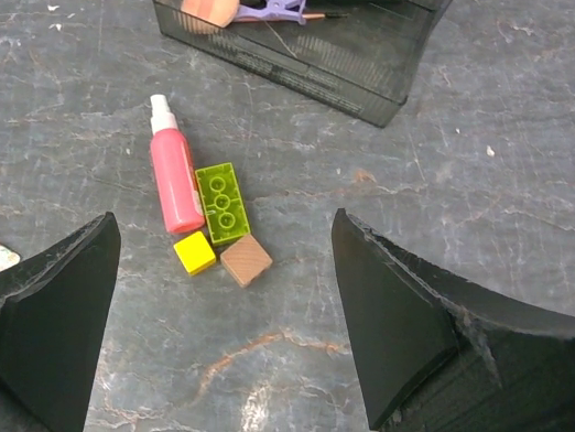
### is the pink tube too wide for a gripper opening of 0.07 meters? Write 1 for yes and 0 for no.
0

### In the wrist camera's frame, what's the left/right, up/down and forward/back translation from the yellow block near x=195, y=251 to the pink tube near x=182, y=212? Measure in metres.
left 0.011, up 0.031, forward 0.006

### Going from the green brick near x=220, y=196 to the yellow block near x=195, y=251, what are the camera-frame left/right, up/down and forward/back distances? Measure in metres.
left 0.020, down 0.042, back 0.021

